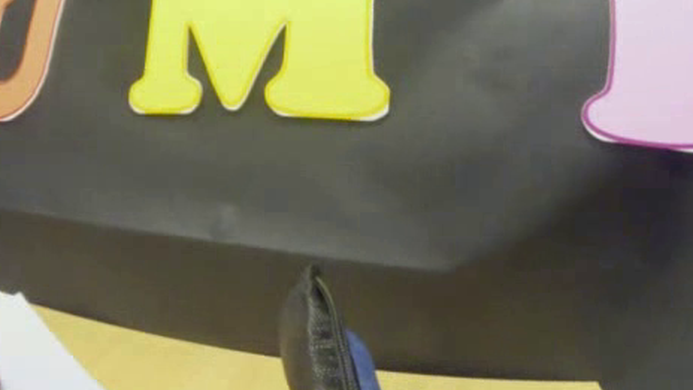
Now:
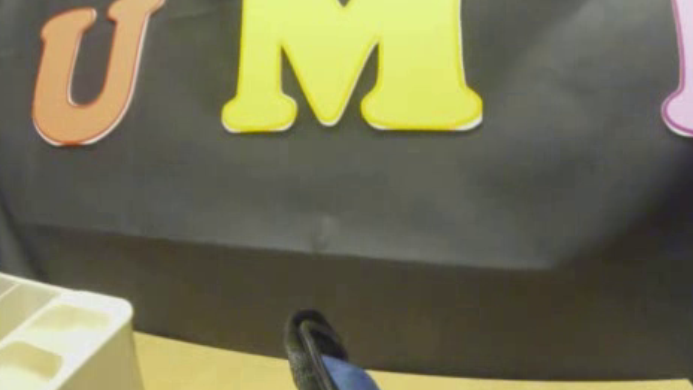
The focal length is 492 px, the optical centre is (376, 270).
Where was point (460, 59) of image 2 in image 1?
[370, 44]
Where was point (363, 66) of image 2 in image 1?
[270, 49]
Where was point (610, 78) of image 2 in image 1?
[530, 73]
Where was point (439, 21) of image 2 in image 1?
[352, 4]
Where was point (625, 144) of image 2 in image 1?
[539, 144]
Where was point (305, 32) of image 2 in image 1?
[213, 10]
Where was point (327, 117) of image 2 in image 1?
[231, 101]
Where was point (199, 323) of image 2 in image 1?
[106, 305]
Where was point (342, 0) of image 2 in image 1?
out of view
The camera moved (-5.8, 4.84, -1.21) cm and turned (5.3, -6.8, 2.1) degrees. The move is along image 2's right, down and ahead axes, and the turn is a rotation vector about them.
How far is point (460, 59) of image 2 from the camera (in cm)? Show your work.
In image 1: (370, 44)
Lens distortion: too large to triangulate
Depth by eye: about 55.3 cm
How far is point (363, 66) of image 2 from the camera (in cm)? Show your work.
In image 1: (270, 49)
Lens distortion: too large to triangulate
Depth by eye: about 58.6 cm
